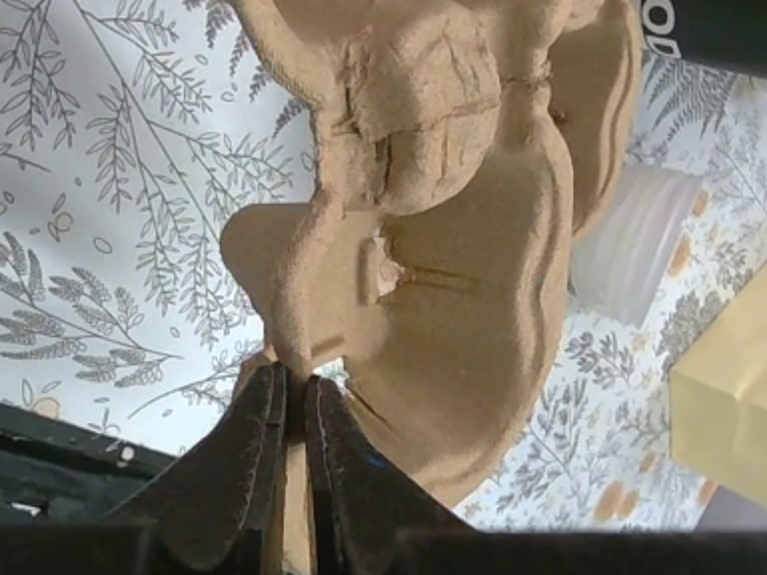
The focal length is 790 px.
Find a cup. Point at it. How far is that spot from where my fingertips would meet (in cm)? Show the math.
Where the fingertips would meet: pixel (296, 395), depth: about 14.9 cm
Cup: pixel (620, 264), depth: about 41.1 cm
Ahead = object depth - fingertip depth = 41.1 - 14.9 = 26.2 cm
Right of the fingertips: about 16.8 cm
Down from the fingertips: about -3.7 cm
Total distance = sqrt(ahead^2 + right^2 + down^2) = sqrt(26.2^2 + 16.8^2 + (-3.7)^2) = 31.3 cm
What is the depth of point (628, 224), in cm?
41.0
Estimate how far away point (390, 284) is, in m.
0.23
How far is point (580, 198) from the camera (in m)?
0.33
